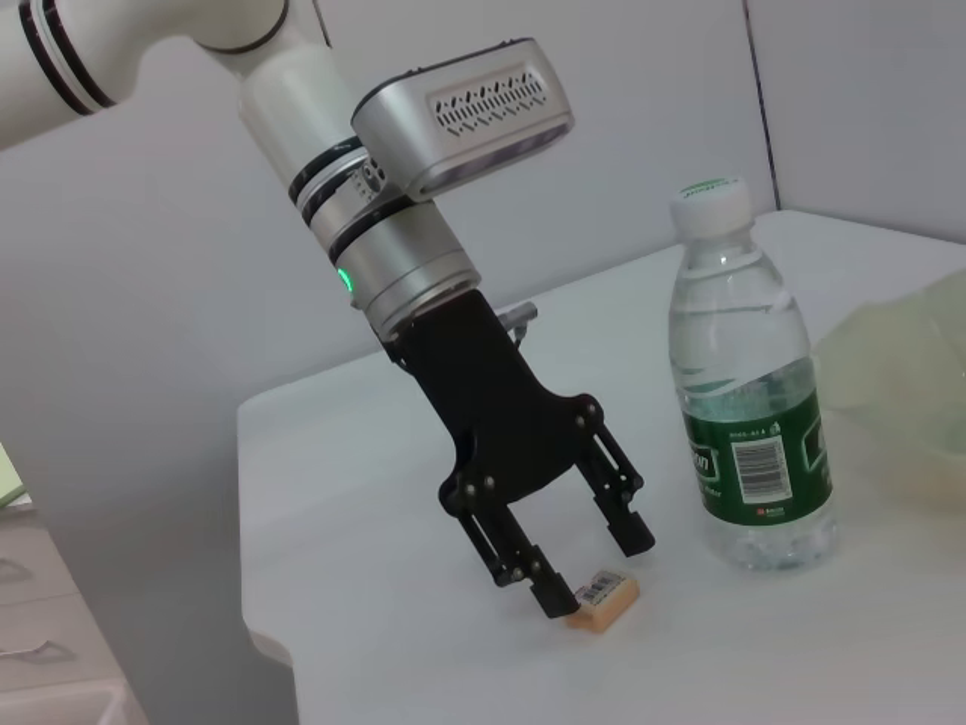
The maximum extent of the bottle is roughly 7 in.
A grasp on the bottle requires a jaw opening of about 2 in.
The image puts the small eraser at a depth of 17 in.
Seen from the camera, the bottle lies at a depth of 15 in.
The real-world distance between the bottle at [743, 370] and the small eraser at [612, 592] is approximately 5 in.
